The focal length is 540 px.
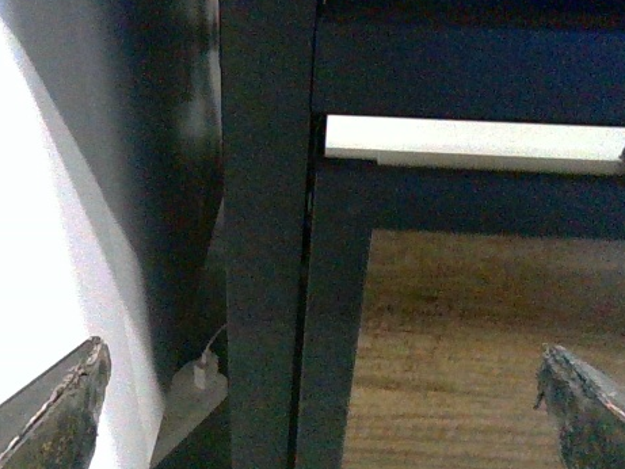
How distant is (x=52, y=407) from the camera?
7.5cm

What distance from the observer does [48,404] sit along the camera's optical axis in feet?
0.24

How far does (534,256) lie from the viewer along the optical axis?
11.26 inches

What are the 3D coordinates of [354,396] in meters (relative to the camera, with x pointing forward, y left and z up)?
(0.343, -0.026, -0.103)

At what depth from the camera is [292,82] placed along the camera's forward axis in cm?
22.4

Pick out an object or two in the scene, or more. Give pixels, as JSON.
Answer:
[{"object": "shelf", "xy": [269, 255]}]

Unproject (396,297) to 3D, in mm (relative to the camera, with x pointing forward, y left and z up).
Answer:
(299, -45, -35)

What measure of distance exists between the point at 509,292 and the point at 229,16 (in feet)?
0.66

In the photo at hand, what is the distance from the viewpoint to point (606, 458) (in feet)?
0.28

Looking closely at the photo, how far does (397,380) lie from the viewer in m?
0.34

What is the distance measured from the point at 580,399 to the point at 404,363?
24.4 cm

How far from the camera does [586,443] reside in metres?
0.09

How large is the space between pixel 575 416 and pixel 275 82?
0.567 feet

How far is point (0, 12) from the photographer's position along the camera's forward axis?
0.18m
